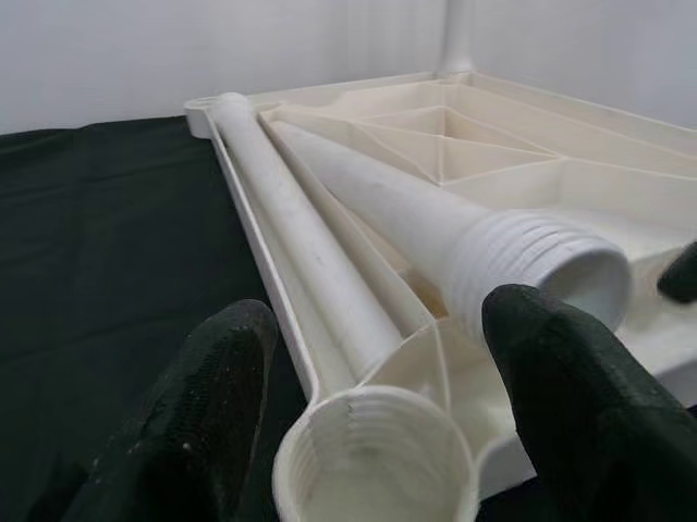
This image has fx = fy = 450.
Which is the closer of the two, the spot at column 206, row 442 or the spot at column 188, row 299?

the spot at column 206, row 442

Roughly how far is the spot at column 225, row 238 from the spot at column 342, row 371 in the actual scene?

17.5 cm

Next, the distance between the spot at column 405, row 433 and the spot at column 157, row 143.

42.5 cm

The spot at column 524, row 408 closer than 10 cm to the lens?

yep

